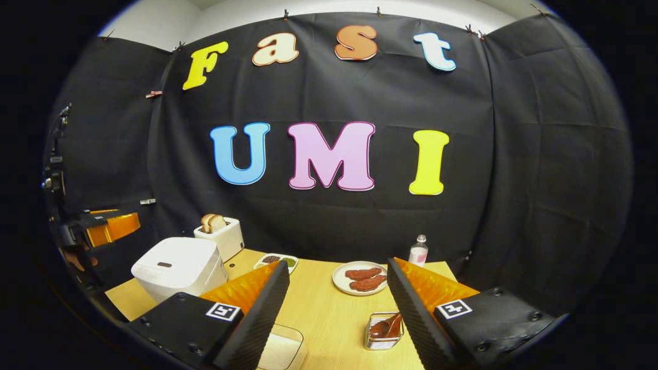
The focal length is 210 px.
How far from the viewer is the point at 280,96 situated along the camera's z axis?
0.788 metres

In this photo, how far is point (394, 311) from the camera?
0.447m

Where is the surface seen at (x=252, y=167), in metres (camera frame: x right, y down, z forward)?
(-0.353, -0.088, 0.864)

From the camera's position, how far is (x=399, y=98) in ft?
2.399

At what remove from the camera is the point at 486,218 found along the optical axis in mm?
728

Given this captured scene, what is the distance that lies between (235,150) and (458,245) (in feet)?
3.910

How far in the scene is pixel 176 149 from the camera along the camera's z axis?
2.597 ft

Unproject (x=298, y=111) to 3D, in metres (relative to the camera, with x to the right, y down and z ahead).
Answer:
(-0.132, -0.355, 0.792)

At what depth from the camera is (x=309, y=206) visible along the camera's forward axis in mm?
854

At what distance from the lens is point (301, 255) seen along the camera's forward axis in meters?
0.907

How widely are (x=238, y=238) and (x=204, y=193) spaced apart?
314 millimetres

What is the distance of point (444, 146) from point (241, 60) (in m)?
1.095

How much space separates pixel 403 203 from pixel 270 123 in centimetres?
69.4

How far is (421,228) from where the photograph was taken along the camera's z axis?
800mm

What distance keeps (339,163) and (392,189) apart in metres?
0.253

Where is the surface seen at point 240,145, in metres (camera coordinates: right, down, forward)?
(-0.412, -0.203, 0.849)

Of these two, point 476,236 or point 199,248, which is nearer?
point 199,248

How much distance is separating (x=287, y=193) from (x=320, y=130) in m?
0.339

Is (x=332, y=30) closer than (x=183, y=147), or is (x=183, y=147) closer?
(x=332, y=30)

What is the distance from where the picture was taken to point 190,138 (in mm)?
803
